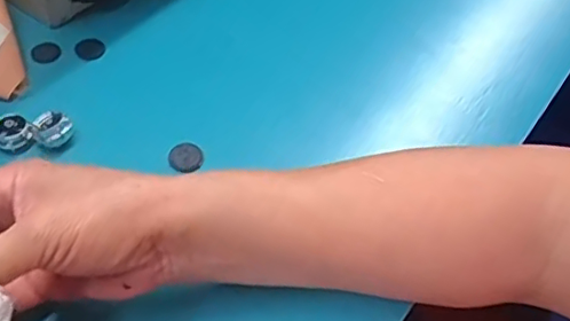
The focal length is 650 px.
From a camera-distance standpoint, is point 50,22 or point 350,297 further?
point 50,22

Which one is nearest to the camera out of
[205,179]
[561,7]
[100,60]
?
[205,179]

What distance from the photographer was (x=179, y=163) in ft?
1.386

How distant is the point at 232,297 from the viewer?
0.362m

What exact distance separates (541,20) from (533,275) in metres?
0.276

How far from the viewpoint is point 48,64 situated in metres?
0.472

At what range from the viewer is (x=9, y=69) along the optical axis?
0.453m

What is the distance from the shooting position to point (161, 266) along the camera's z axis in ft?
1.048

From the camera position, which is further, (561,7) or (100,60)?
(561,7)

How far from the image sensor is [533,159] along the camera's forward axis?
346 millimetres

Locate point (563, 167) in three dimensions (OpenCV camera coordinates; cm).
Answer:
(14.3, 0.3, 34.3)

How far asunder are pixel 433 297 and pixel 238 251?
0.105 m

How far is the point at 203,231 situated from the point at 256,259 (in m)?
0.032

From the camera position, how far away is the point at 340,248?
33.1 cm

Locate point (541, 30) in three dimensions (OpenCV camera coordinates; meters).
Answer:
(0.206, -0.105, 0.523)

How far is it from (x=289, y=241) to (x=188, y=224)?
0.166 feet

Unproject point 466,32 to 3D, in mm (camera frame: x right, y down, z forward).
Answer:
(146, -104, 525)

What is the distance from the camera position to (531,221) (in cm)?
32.7

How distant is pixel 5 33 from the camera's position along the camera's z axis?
0.462 m

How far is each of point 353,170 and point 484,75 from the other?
20.4 centimetres

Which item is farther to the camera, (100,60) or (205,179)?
(100,60)

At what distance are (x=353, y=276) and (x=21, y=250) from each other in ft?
0.524

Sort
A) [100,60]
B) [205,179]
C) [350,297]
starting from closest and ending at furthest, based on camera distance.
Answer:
1. [205,179]
2. [350,297]
3. [100,60]
